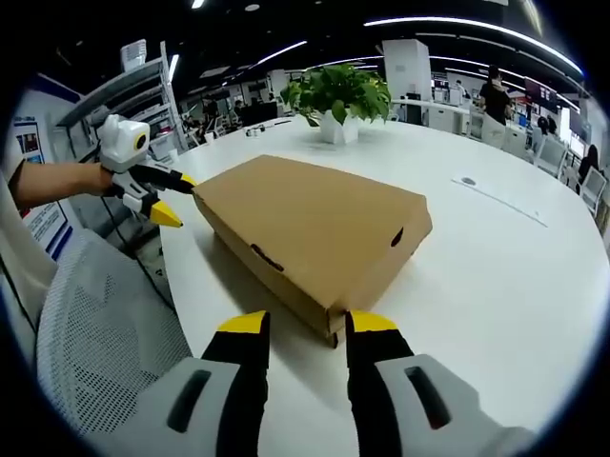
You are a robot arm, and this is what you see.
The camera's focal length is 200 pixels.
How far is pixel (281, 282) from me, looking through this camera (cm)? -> 13.9 centimetres.
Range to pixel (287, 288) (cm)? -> 13.7 centimetres.
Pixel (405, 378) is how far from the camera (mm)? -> 46 millimetres.
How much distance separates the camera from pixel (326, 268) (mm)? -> 126 millimetres.
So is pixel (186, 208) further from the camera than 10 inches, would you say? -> Yes.
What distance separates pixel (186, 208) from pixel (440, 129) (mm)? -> 3175 millimetres.
